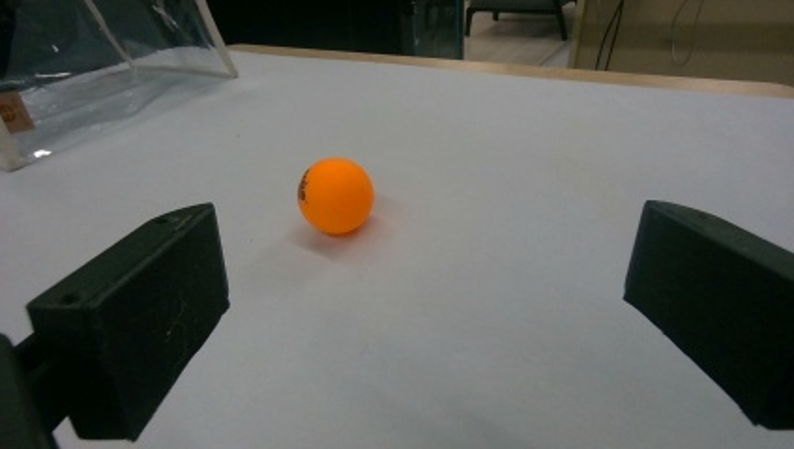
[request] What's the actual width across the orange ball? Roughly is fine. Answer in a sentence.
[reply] To fit around the orange ball, the fingers should spread 0.04 metres.
